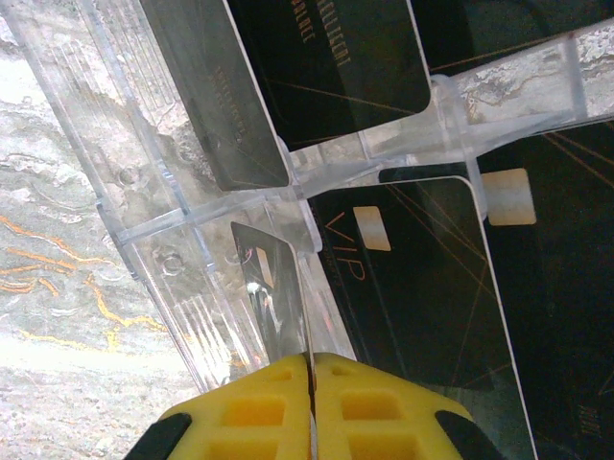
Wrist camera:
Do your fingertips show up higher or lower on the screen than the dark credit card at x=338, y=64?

lower

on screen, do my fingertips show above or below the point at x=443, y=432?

above

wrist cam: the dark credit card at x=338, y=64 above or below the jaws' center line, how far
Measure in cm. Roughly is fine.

up: 7 centimeters

